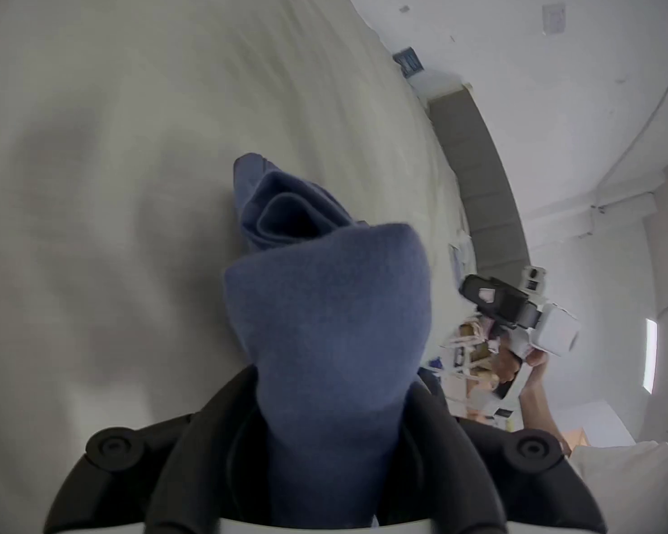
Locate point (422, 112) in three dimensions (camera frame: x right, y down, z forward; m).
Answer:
(0.359, -0.600, 0.852)

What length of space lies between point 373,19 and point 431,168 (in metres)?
0.754

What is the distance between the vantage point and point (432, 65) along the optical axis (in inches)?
38.43

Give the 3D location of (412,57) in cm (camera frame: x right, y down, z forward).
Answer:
(39.8, -100.5, 92.7)

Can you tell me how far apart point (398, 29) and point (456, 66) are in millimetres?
420

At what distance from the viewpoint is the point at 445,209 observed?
0.685m

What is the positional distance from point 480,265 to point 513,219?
10.73 inches

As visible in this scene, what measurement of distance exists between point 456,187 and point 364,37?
0.763 meters

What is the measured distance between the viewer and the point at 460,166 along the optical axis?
113.1cm

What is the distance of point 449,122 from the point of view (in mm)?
1166

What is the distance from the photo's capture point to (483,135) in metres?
1.070

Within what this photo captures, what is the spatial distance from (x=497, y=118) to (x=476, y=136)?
608mm

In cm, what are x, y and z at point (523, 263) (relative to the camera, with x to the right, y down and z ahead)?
(85.1, 0.6, 95.5)

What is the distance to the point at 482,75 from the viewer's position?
100.7cm

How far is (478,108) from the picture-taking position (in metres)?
1.087

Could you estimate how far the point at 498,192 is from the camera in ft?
3.379

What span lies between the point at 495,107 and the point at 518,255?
106.2cm

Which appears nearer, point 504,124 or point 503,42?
point 503,42

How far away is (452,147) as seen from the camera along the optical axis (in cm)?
115.5
